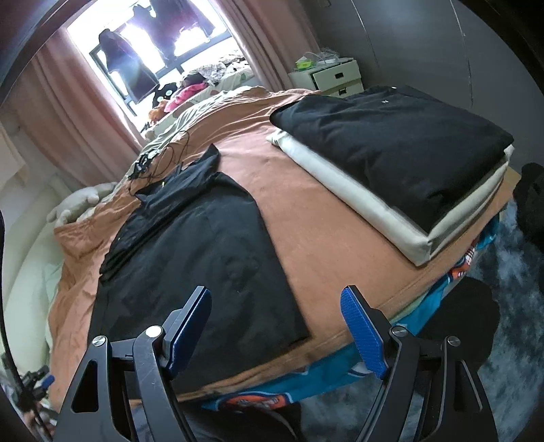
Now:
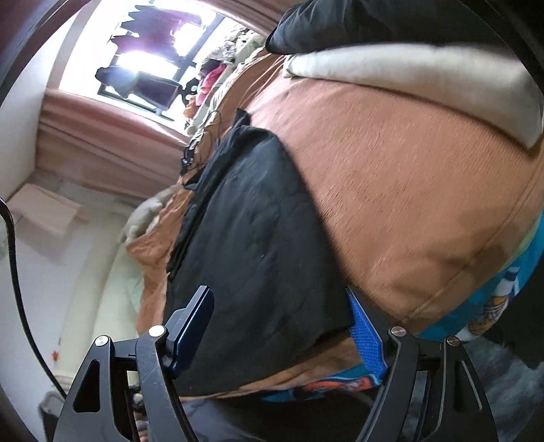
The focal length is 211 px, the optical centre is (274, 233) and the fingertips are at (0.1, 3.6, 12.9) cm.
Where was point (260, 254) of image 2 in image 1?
[235, 290]
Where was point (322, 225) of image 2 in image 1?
[286, 282]
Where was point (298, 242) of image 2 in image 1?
[270, 290]
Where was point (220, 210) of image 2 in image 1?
[186, 240]
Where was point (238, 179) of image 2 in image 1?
[210, 220]
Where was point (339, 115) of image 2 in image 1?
[309, 209]
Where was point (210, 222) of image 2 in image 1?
[170, 246]
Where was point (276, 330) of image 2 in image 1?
[252, 342]
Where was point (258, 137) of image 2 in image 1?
[233, 190]
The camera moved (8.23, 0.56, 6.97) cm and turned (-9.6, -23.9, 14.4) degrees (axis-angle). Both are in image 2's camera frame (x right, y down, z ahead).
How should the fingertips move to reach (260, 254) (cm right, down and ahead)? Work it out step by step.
In image 1: (235, 290)
Lens distortion: small
With the camera's turn undone = (235, 290) rotated by (9.6, 23.9, -14.4) degrees = (335, 251)
Parallax in x = 335 − 260 = 75 px
Pixels from centre = 335 − 274 = 61 px
Depth = (focal length × move right − pixels from centre × move ahead) ÷ parallax = (211 × 8.23 − 61 × 6.97) ÷ 75 = (1736.53 − 425.17) ÷ 75 = 1311.36 ÷ 75 = 17.5 cm
Right of the camera = (x − centre x) × depth ÷ focal length = (260 − 274) × 17.5 ÷ 211 = -1.2 cm
Down from the camera = (y − centre y) × depth ÷ focal length = (254 − 233) × 17.5 ÷ 211 = 1.7 cm
Offset = (right, down, depth) − fingertips = (-1.2, 1.7, 17.5) − (0.1, 3.6, 12.9) = (-1.3, -1.9, 4.6) cm
Is that point where the fingertips would close? no
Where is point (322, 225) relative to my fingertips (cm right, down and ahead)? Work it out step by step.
In image 1: (286, 282)
Lens distortion: small
With the camera's turn undone = (286, 282) rotated by (9.6, 23.9, -14.4) degrees = (389, 233)
Parallax in x = 389 − 322 = 67 px
Pixels from centre = 389 − 274 = 115 px
Depth = (focal length × move right − pixels from centre × move ahead) ÷ parallax = (211 × 8.23 − 115 × 6.97) ÷ 67 = (1736.53 − 801.55) ÷ 67 = 934.98 ÷ 67 = 14.0 cm
Right of the camera = (x − centre x) × depth ÷ focal length = (322 − 274) × 14.0 ÷ 211 = 3.2 cm
Down from the camera = (y − centre y) × depth ÷ focal length = (225 − 233) × 14.0 ÷ 211 = -0.5 cm
Offset = (right, down, depth) − fingertips = (3.2, -0.5, 14.0) − (0.1, 3.6, 12.9) = (3.1, -4.1, 1.1) cm
Is that point where the fingertips would close? no
